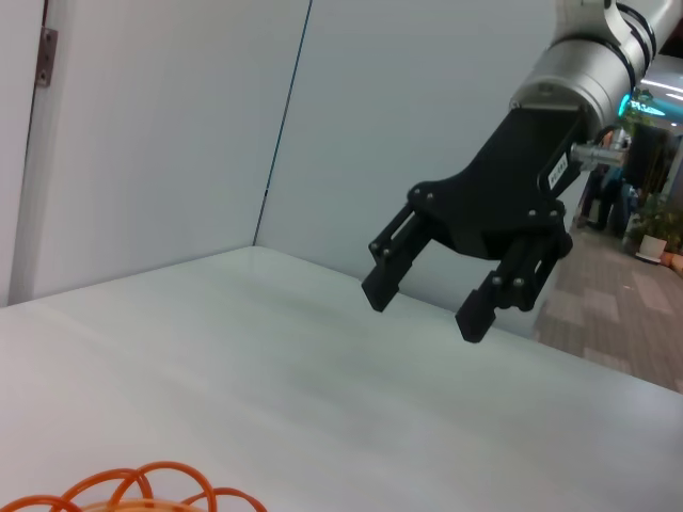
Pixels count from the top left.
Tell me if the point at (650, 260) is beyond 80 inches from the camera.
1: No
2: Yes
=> 2: Yes
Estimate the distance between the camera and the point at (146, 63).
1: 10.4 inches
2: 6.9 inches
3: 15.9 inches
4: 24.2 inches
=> 4: 24.2 inches
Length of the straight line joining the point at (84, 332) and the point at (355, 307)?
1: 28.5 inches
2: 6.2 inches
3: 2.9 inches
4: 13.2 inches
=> 4: 13.2 inches
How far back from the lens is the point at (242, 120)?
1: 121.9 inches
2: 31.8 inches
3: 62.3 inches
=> 2: 31.8 inches
